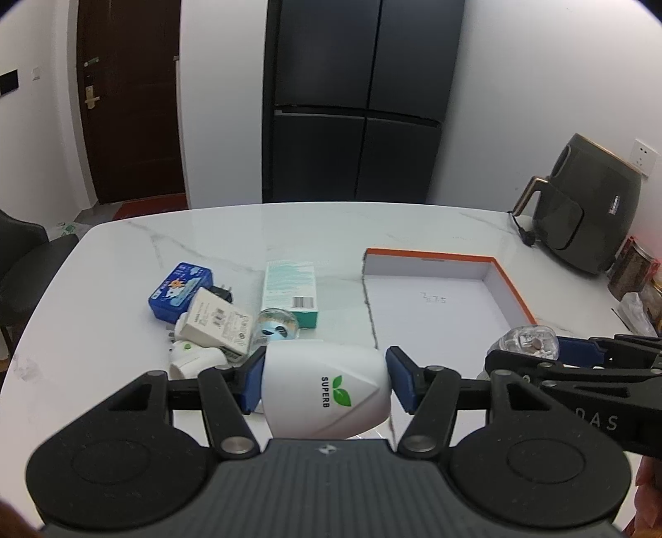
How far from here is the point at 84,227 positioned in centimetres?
145.8

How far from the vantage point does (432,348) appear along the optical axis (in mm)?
379

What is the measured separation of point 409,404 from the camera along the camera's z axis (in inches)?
4.04

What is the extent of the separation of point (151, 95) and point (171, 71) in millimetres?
216

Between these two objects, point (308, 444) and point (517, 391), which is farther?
point (517, 391)

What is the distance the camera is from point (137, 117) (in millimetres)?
1611

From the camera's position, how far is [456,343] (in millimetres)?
388

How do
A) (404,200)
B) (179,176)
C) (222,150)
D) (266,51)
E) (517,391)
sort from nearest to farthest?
(517,391)
(266,51)
(222,150)
(404,200)
(179,176)

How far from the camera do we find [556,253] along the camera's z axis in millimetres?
590

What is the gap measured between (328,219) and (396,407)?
0.40 metres

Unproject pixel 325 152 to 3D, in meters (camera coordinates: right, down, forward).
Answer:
(-0.023, -0.594, 1.307)

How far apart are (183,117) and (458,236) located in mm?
1131

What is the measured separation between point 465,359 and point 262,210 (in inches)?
18.36

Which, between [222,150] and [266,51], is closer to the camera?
[266,51]

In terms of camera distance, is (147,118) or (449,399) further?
(147,118)

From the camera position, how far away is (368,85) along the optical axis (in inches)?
44.76

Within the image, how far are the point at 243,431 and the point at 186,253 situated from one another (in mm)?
483

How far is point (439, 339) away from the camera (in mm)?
391

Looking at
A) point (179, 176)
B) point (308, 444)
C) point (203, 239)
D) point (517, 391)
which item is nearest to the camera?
point (308, 444)

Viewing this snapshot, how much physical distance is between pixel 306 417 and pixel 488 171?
133.9cm

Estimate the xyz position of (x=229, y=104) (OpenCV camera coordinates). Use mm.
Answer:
(-409, -725, 1053)

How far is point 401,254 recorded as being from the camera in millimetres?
460

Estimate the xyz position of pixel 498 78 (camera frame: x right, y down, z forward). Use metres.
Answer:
(0.686, -0.840, 0.920)
